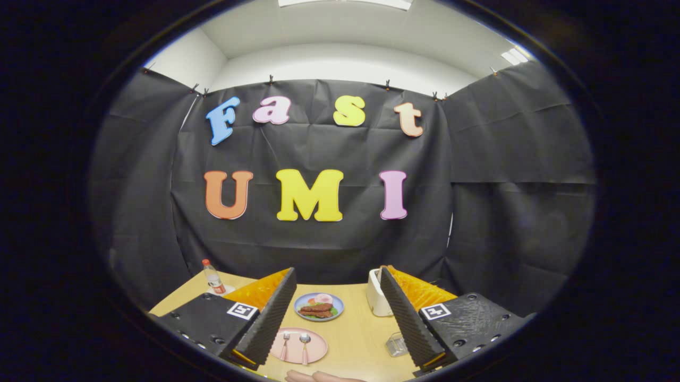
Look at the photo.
1. The spot at column 428, row 222 is how far from the camera?
93.9 cm
2. Taking 110 cm as the threshold, is the white container seen at column 376, row 297 beyond it from the camera?
No
3. the spot at column 282, row 254 further than 40 cm from cam
Yes
4. How much distance separates the camera from the spot at column 461, row 229?
83.0 cm
5. What distance is there between the spot at column 478, row 205 and the white container seen at column 376, row 297?
74.7 cm
6. Order the spot at column 478, row 205 and the spot at column 461, row 203 by distance to the camera: which is closest?
The spot at column 478, row 205
7. Tell me the distance from the camera to the spot at column 271, row 80.
84.1 cm
